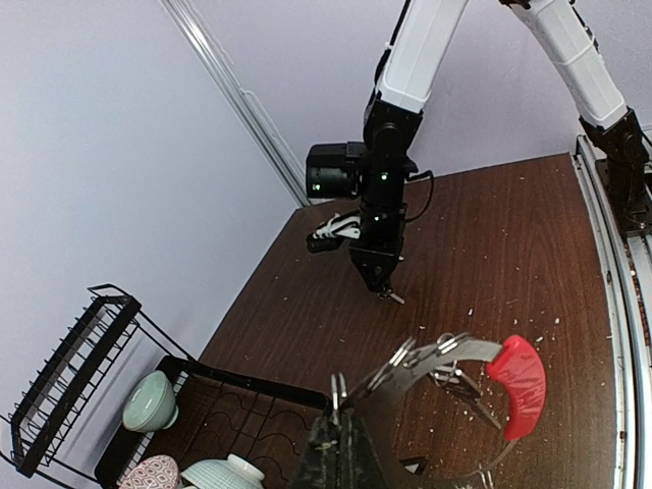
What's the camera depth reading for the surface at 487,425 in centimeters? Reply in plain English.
30.3 cm.

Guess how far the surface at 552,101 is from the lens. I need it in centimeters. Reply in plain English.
The camera is 52.3 cm from the surface at 552,101.

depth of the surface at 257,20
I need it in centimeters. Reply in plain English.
Somewhere near 64.1 cm.

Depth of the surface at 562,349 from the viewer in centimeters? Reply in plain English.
It's about 31.5 cm away.

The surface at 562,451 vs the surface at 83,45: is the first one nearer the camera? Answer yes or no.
Yes.

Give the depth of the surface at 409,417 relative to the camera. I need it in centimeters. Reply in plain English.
It's roughly 35.7 cm from the lens.

